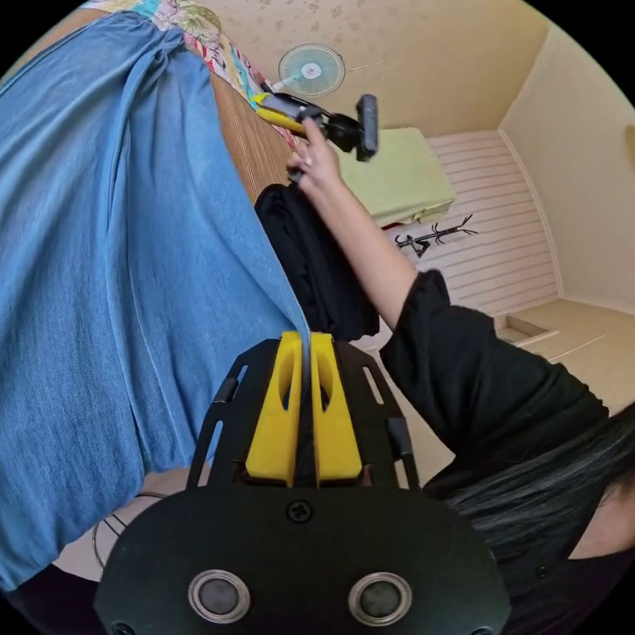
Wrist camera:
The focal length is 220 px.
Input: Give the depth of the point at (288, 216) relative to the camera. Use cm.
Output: It's 46 centimetres away.
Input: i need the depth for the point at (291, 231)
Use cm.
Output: Close to 47 centimetres.
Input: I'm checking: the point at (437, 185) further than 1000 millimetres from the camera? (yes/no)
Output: Yes.
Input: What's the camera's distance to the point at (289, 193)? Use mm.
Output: That's 446 millimetres.
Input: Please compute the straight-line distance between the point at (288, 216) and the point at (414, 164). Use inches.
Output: Around 79 inches, point to point.
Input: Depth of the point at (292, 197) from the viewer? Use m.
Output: 0.45 metres from the camera.
